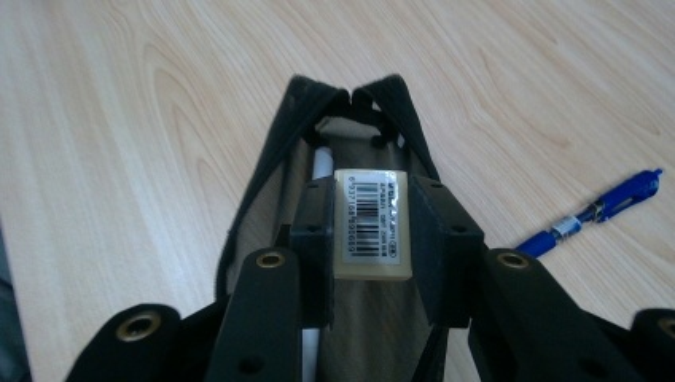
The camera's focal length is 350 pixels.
> Which is at less depth: point 231,244 or the blue pen near 594,214?
Point 231,244
> What's the depth to the small white eraser near 371,223?
Roughly 10.4 cm
> How much further from the lens than point 489,301 is point 360,54?
Roughly 20.2 cm
> In terms of distance to the camera, which is greater: point 113,18 or point 565,148?
Point 113,18
> Checking: how far is point 58,244 from my camera right now?
Roughly 21.3 cm
> Let me know the depth of point 564,167.
Roughly 23.1 cm
